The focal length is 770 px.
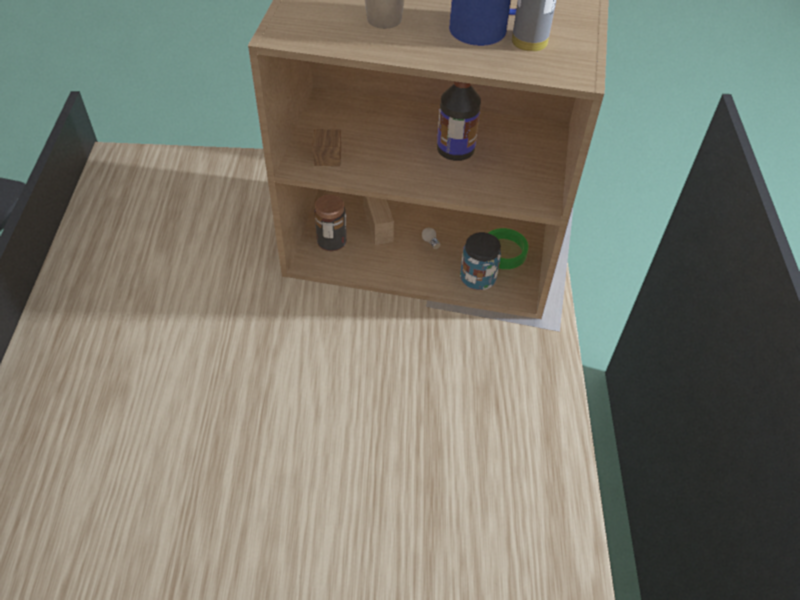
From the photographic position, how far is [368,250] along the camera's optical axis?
5.240 ft

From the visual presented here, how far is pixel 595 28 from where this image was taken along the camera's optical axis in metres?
1.201

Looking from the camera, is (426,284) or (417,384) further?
(426,284)

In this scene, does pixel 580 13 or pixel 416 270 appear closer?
pixel 580 13

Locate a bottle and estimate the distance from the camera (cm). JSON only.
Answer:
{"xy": [458, 122], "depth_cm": 132.1}

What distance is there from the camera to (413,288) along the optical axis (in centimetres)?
153.6

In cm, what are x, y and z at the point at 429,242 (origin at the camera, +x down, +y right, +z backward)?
(-11.9, 6.1, -159.7)

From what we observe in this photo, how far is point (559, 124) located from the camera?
1.460m

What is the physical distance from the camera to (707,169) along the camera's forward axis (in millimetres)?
1727

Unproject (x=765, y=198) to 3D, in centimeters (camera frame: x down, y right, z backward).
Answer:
(-19.2, 69.2, -146.1)

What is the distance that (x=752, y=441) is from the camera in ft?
4.783

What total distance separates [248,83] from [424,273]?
2201mm

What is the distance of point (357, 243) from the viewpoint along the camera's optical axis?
5.277ft

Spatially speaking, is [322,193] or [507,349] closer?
[507,349]

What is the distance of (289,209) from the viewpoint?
1.488 m

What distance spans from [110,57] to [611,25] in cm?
239.1

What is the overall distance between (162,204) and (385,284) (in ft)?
1.773

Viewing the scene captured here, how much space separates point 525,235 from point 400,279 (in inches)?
11.57

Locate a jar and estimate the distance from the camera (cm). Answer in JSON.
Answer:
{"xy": [330, 223], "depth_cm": 152.1}
